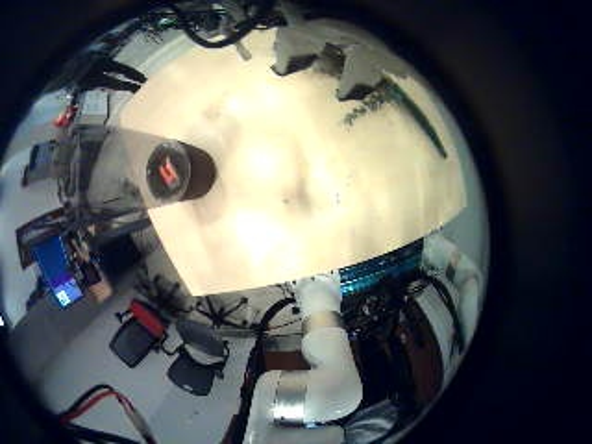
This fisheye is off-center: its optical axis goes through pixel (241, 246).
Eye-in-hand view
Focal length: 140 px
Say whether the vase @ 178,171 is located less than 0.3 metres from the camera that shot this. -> Yes
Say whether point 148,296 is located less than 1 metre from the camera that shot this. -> No
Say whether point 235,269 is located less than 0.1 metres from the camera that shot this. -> No
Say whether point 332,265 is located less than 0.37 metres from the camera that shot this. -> Yes
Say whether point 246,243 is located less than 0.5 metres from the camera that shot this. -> Yes
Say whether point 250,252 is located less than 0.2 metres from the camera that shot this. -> No
